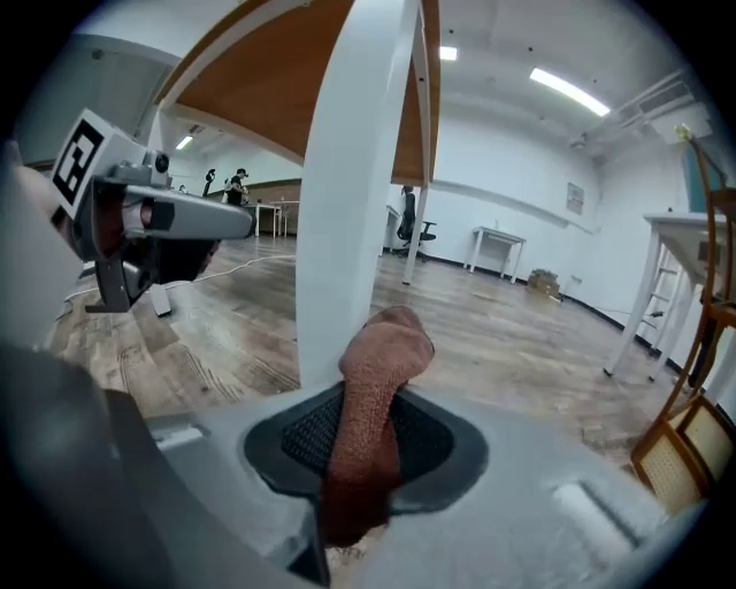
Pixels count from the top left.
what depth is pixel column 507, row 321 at Around 80.4 cm.
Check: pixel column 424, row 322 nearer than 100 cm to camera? Yep.
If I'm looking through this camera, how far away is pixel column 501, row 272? Around 274.2 cm.
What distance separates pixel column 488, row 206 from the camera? Around 250.7 cm.
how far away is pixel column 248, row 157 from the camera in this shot Around 347.0 cm.
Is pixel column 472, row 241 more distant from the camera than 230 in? Nope.
